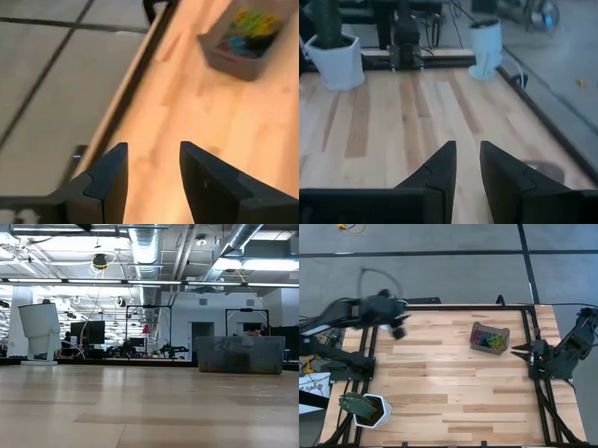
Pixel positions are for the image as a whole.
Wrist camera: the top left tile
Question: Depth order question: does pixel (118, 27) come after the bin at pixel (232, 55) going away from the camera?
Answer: yes

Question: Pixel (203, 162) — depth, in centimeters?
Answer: It's 8.4 centimeters away.

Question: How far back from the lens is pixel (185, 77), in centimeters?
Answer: Pixel (185, 77) sits about 54.8 centimeters away.

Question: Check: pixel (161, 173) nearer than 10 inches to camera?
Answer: no

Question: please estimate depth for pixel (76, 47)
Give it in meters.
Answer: Somewhere near 2.041 meters.

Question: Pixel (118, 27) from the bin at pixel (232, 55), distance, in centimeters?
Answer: Straight line: 170.5 centimeters.

